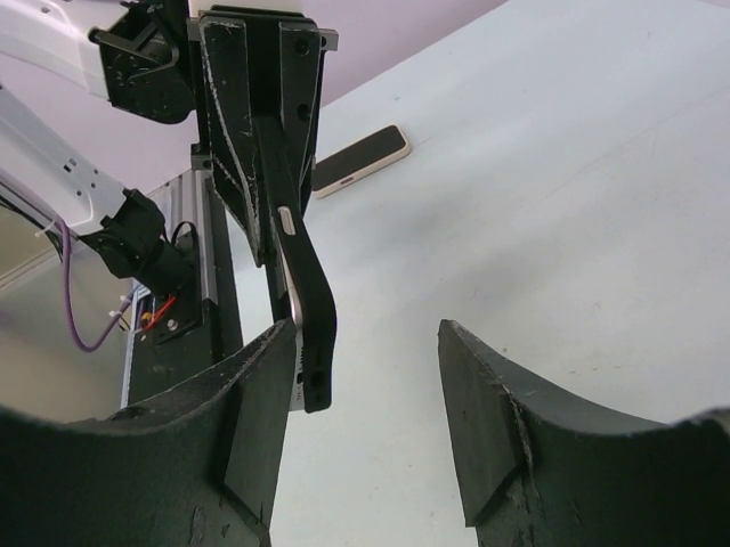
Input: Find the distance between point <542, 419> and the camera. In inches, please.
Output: About 2.6 in from the camera.
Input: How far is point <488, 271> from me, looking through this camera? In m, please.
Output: Estimated at 0.443 m.
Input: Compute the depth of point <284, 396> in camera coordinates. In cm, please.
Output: Somewhere near 12.6 cm.
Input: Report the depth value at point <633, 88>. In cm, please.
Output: The camera is 52.0 cm from point <633, 88>.
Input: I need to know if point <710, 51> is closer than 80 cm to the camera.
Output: Yes
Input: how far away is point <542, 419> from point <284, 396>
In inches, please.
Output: Around 3.1 in.
